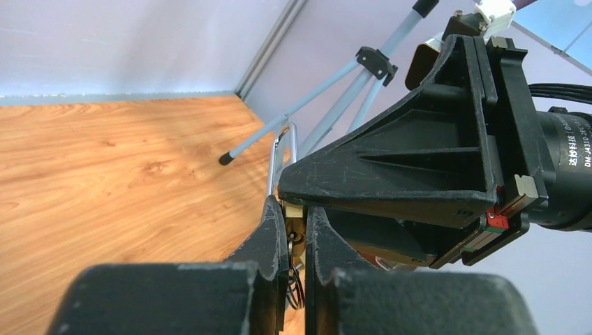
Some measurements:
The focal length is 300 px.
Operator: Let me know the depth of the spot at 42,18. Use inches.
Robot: 14.8 in
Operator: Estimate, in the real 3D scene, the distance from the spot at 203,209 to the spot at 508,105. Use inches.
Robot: 16.7 in
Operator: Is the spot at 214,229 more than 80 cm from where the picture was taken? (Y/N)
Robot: N
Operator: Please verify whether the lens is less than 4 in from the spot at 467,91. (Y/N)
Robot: N
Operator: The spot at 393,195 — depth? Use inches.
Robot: 4.4 in
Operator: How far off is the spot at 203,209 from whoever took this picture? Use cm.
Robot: 46.5 cm
